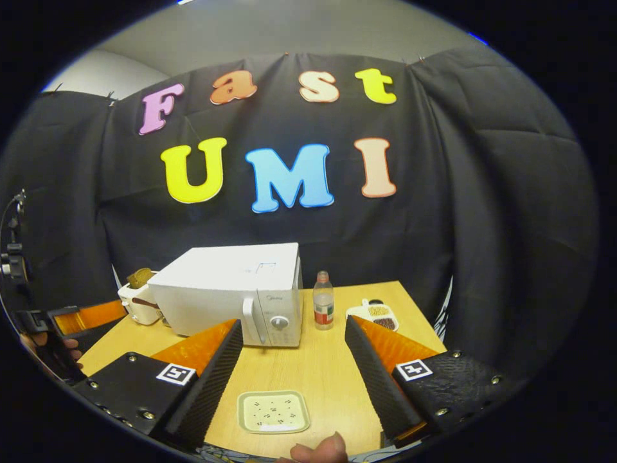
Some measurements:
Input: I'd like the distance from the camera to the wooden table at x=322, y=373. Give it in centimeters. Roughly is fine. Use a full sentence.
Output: The wooden table at x=322, y=373 is at a depth of 39 cm.
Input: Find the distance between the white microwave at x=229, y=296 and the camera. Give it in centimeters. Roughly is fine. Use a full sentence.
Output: The distance from the camera to the white microwave at x=229, y=296 is 42 cm.
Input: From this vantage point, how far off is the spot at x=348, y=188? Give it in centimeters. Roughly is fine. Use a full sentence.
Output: The estimated depth of the spot at x=348, y=188 from the camera is 83 cm.
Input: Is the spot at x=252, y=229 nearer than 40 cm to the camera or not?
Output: no
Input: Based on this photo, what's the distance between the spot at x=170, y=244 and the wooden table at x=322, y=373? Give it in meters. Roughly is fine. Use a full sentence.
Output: A string stretched from the spot at x=170, y=244 to the wooden table at x=322, y=373 would measure 0.87 m.
